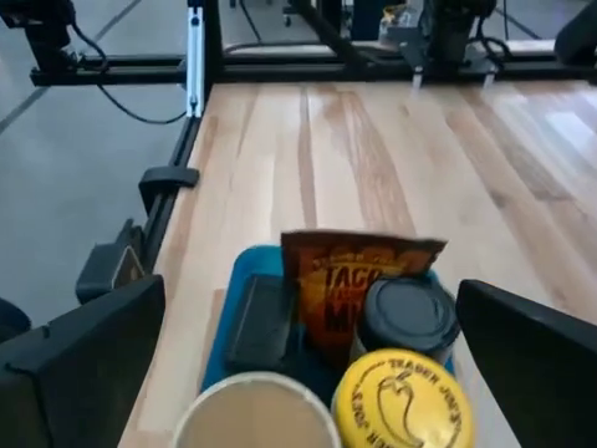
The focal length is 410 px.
Would a stick that only spans the distance from the camera to the yellow-lidded jar at (402,408) be long enough to touch the taco seasoning packet at (335,260) from the camera?

no

Which direction, right or left, would you tug the black-lidded jar at (407,317) to get it farther from the middle of the image?

right

